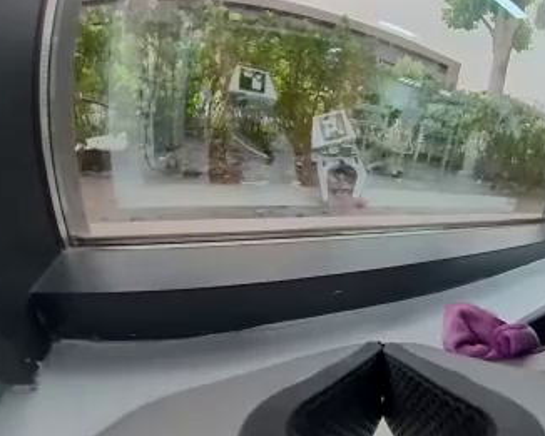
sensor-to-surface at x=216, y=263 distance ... 0.235 m.
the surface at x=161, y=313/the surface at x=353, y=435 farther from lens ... The surface at x=161, y=313.
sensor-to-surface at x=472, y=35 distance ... 0.224 m.
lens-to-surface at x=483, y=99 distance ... 0.260 m.
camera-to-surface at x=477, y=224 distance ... 0.319 m.
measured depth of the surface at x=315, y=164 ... 0.286 m.
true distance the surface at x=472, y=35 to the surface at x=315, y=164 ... 0.285 m.
